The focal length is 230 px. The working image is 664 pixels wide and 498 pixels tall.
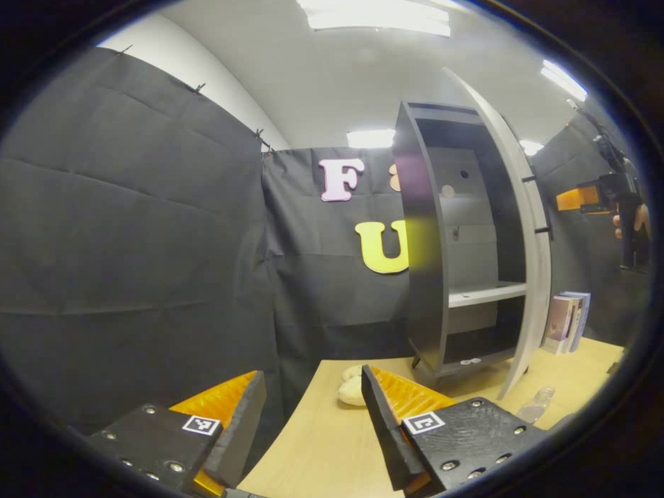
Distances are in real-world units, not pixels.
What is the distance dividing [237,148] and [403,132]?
34.37 inches

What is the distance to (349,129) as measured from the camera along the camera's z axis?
2.761m

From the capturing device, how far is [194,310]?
65.7 centimetres

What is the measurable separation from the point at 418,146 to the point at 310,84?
2187 mm

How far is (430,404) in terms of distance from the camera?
0.080 meters

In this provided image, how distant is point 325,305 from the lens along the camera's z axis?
1.117 metres

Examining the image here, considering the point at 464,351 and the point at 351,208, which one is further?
the point at 351,208

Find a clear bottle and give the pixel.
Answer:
(537, 404)

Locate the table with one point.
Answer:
[306,455]

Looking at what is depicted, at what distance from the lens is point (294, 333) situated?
109.1 cm

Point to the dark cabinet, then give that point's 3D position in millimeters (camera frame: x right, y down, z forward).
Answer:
(424, 234), at (264, -46, 612)

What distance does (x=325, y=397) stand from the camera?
0.567 meters

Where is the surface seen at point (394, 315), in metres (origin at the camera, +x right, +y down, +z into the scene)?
(0.328, 0.383, 1.101)

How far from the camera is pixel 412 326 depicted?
29.55 inches

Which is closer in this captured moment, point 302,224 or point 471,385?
point 471,385

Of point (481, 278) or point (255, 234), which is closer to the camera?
point (481, 278)

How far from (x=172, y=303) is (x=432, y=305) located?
77.6 cm

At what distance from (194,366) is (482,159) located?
4.646ft

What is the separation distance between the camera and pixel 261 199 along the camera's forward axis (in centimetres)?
121.3

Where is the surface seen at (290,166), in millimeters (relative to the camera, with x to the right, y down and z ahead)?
(-255, -602, 1353)
